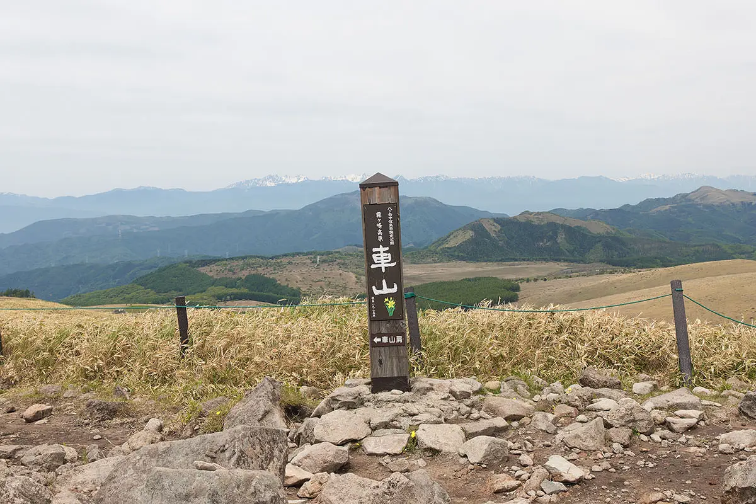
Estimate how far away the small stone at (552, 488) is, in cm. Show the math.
Endpoints: (540, 485), (566, 490)
True size ≈ 23.1 cm
Size in the image = √((566 - 540)² + (490 - 485)²) = 26 px
Focal length ≈ 510 px
Distance from the camera = focal length · true size / size in the image = 510 · 23.1 / 26 = 453.1 cm
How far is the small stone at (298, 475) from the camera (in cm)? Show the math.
Endpoints: (284, 475), (313, 475)
True size ≈ 27.3 cm
Size in the image = 313 - 284 = 29 px
Distance from the camera = focal length · true size / size in the image = 510 · 27.3 / 29 = 480.1 cm
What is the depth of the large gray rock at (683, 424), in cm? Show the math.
Endpoints: (665, 422), (697, 424)
True size ≈ 34.8 cm
Size in the image = √((697 - 665)² + (424 - 422)²) = 32 px
Distance from the camera = focal length · true size / size in the image = 510 · 34.8 / 32 = 554.6 cm
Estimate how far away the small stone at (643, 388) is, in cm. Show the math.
Endpoints: (631, 389), (655, 386)
True size ≈ 34.8 cm
Size in the image = √((655 - 631)² + (389 - 386)²) = 24 px
Distance from the camera = focal length · true size / size in the image = 510 · 34.8 / 24 = 739.5 cm
